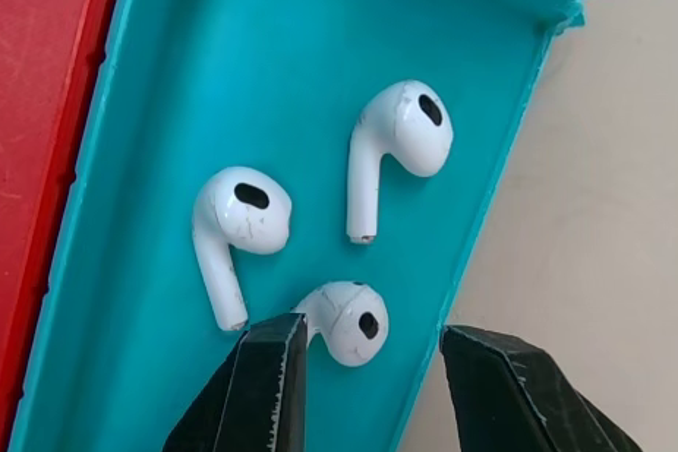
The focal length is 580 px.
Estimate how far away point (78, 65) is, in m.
0.077
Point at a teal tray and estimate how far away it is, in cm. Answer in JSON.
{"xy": [227, 88], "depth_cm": 10.6}
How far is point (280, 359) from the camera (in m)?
0.075
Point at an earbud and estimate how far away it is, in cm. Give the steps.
Location: (347, 319)
Edges: (318, 288), (380, 350)
Apparent span = √((380 − 318)² + (350 − 288)²) = 88 px
Actual span ≈ 1.8 cm
Depth = focal length × actual span / apparent span = 580 × 1.8 / 88 = 11.9 cm
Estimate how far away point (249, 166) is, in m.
0.110
